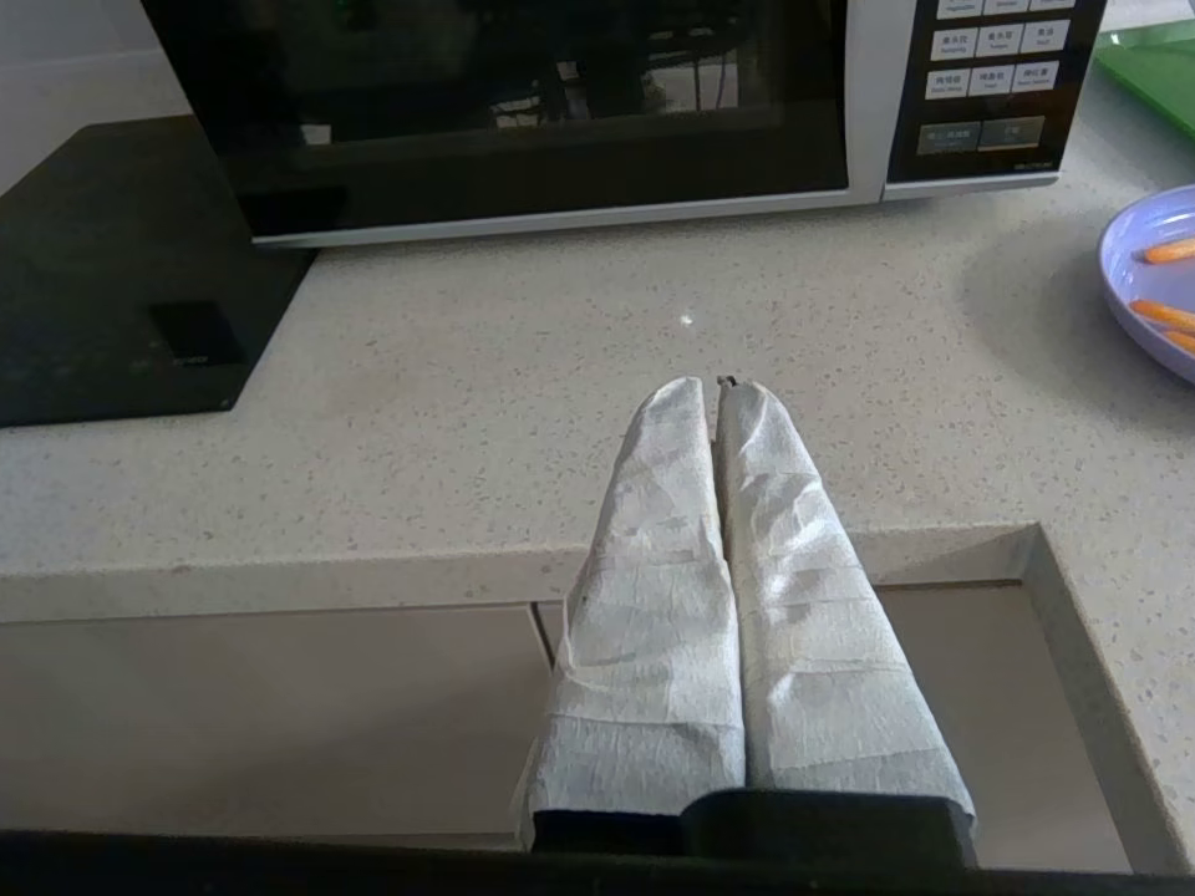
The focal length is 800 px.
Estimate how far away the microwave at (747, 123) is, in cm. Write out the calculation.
Real span ≈ 48.8 cm
Edges: (199, 123), (1071, 123)
Span in the image = 1071 − 199 = 872 px
Distance from the camera = focal length × real span / span in the image = 800 × 48.8 / 872 = 44.8 cm
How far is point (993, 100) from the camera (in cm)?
42.4
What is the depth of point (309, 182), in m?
0.482
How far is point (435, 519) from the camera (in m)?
0.362
